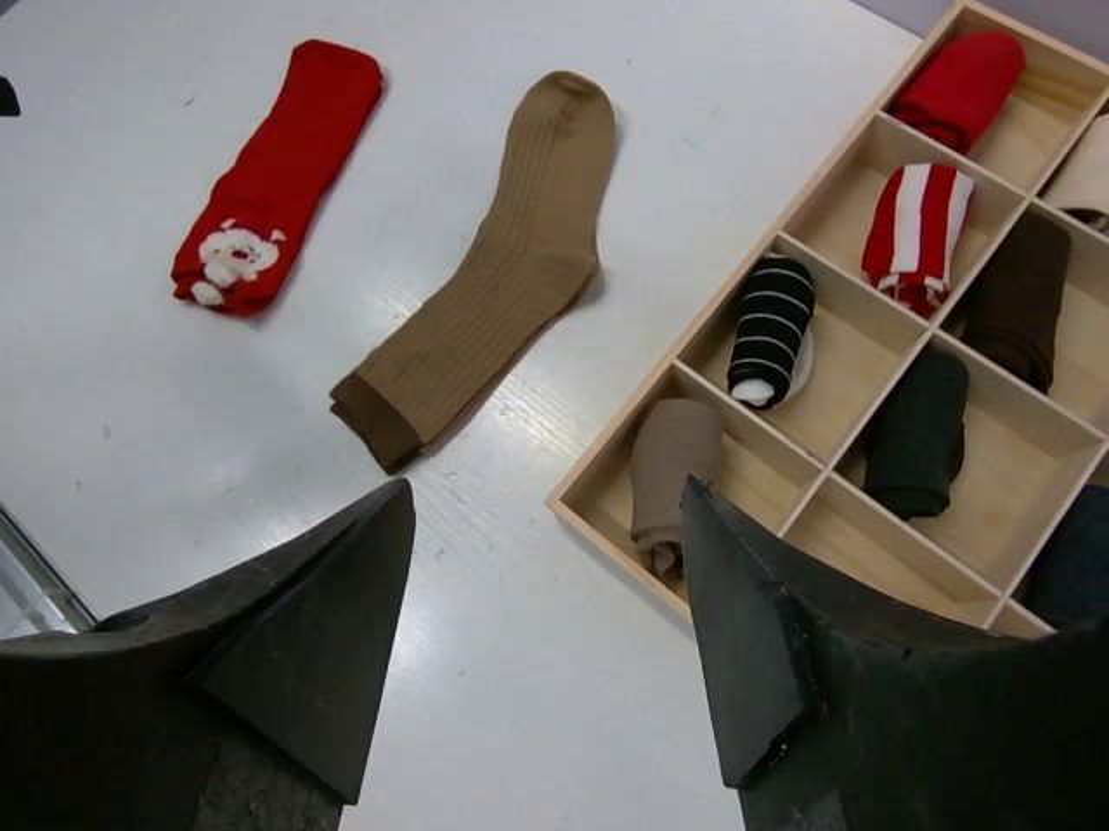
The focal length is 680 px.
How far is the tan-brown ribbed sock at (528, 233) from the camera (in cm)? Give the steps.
Actual span ≈ 30.7 cm
Endpoints: (380, 462), (611, 108)
Span in pixels = sqrt((611 - 380)^2 + (462 - 108)^2) = 423 px
Distance from the camera = focal length * actual span / span in pixels = 680 * 30.7 / 423 = 49.4 cm
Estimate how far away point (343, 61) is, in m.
0.538
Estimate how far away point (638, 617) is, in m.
0.416
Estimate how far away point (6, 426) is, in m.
0.494
